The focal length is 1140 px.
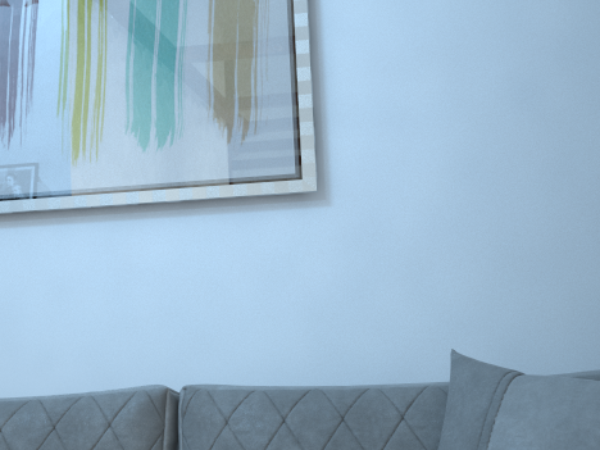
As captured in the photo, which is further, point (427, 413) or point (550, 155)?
point (550, 155)

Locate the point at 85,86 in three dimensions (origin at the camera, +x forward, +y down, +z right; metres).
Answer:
(3.03, -0.37, -0.58)

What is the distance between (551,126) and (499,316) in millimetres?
492

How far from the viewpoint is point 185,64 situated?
118 inches

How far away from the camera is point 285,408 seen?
2.28 m

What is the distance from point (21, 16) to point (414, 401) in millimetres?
1588

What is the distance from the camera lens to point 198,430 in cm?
230

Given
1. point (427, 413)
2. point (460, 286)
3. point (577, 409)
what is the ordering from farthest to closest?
point (460, 286)
point (427, 413)
point (577, 409)

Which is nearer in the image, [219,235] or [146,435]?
[146,435]

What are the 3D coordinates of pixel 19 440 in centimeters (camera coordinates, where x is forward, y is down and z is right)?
(231, 44, -57)

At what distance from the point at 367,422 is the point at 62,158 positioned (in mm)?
1235

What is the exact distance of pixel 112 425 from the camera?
230cm

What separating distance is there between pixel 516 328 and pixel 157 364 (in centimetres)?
92

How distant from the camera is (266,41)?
297 centimetres

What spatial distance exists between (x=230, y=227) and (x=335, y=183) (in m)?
0.30

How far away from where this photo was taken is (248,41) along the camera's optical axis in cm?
298

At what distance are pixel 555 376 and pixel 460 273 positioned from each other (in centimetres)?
83

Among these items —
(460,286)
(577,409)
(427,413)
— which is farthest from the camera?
(460,286)

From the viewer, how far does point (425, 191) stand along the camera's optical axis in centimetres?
290

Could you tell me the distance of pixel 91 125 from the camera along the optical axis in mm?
3017

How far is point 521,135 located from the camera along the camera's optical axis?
2883 mm

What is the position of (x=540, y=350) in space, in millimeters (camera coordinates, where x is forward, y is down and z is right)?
(2824, 306, 586)

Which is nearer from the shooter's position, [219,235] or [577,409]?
[577,409]
